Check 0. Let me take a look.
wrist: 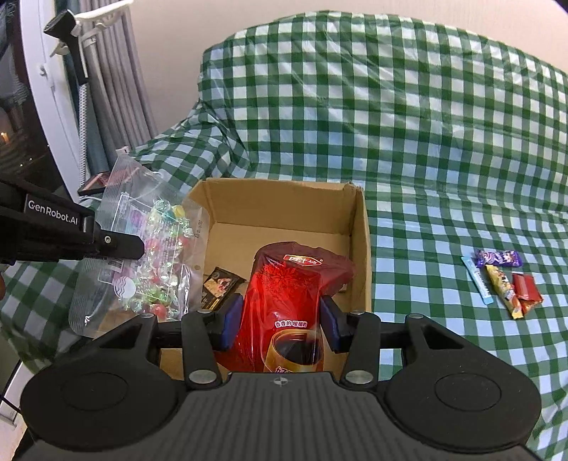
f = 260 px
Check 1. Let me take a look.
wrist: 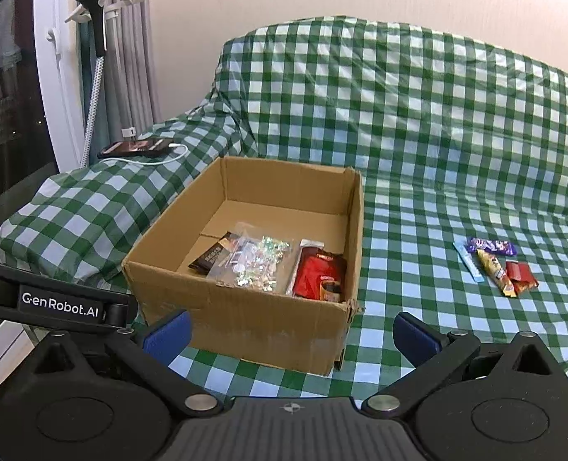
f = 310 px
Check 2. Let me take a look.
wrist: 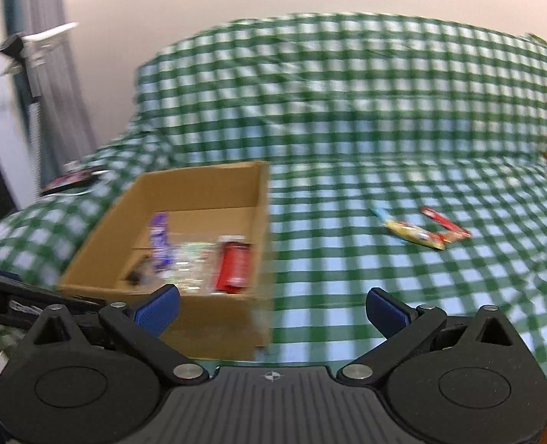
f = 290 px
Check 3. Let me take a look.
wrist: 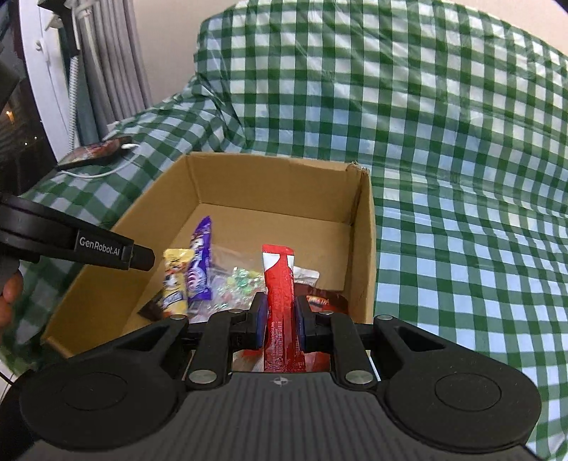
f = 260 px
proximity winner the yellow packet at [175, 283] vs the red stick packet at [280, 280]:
The red stick packet.
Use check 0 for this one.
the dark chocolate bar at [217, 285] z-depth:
15 in.
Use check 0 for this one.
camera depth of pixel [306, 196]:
17 in.
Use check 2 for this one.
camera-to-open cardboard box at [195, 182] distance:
23 in.
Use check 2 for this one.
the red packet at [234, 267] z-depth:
17 in.
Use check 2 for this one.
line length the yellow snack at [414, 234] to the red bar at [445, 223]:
4 in.
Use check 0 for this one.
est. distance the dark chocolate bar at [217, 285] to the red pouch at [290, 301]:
10 in.
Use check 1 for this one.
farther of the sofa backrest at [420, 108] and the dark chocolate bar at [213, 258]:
The sofa backrest.
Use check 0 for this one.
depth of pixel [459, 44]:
15 in.
